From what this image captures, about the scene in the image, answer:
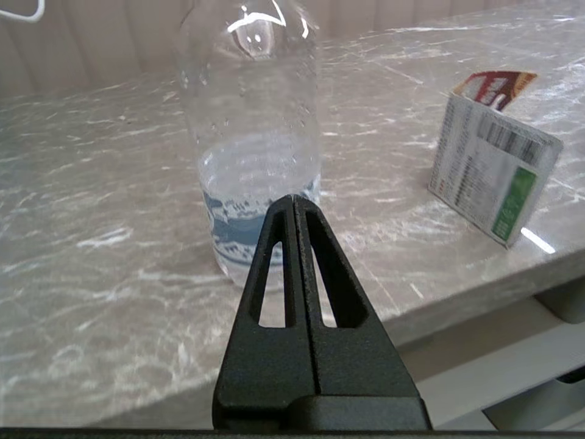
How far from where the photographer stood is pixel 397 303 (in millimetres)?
242

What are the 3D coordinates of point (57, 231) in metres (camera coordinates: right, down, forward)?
(-0.189, 0.009, 0.307)

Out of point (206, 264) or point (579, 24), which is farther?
point (579, 24)

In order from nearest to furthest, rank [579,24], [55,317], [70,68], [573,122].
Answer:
[55,317], [573,122], [70,68], [579,24]

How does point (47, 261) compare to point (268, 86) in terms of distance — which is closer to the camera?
point (268, 86)

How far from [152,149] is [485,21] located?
61.9cm

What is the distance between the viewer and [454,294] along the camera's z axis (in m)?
0.250

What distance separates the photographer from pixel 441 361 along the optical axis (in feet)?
2.238

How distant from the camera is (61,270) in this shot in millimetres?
271

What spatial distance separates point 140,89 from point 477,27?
1.805 ft

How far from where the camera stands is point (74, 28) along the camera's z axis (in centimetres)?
49.6

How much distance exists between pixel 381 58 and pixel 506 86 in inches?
11.18

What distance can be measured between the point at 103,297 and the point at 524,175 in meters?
0.271

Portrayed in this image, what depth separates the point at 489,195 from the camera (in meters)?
0.275

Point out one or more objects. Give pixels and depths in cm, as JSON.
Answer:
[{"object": "card", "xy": [495, 165], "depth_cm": 26.5}, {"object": "bottle", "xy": [251, 122], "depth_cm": 17.5}]

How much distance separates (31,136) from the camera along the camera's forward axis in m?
0.454

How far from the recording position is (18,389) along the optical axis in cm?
20.1

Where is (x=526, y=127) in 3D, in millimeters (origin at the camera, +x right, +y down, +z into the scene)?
(133, -52, 241)
